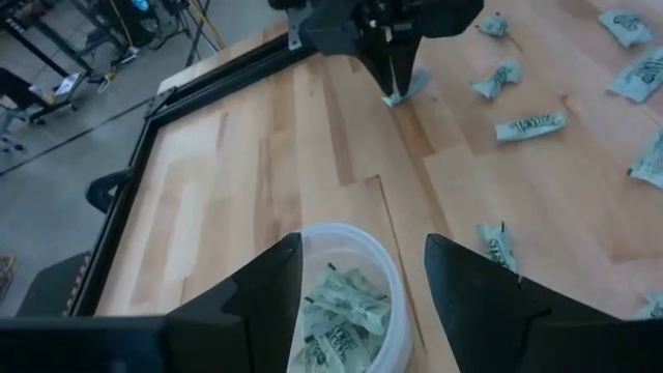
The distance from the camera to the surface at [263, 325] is 6.5 centimetres.
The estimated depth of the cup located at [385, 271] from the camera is 18.5 centimetres.
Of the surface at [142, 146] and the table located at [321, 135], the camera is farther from the surface at [142, 146].
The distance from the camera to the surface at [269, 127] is 45.7 centimetres.
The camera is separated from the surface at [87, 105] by 349.6 centimetres.
